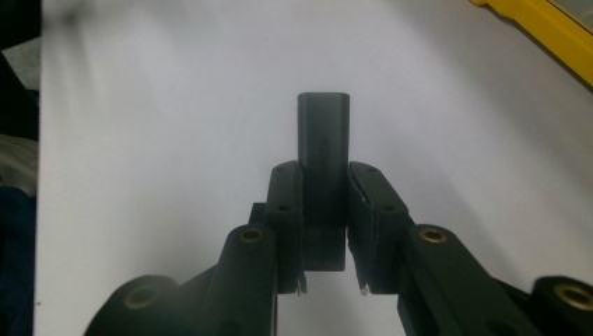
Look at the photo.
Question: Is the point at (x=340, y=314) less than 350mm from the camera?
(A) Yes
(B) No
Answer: (A) Yes

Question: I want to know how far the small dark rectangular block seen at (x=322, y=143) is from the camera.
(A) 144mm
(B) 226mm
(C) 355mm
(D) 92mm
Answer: (D) 92mm

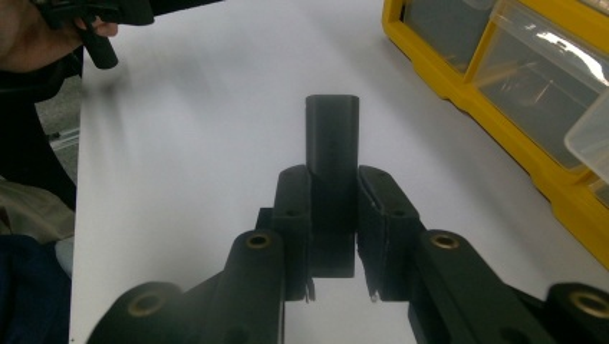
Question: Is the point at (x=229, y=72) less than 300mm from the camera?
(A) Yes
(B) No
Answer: (B) No

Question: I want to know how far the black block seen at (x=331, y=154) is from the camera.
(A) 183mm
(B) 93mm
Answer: (B) 93mm

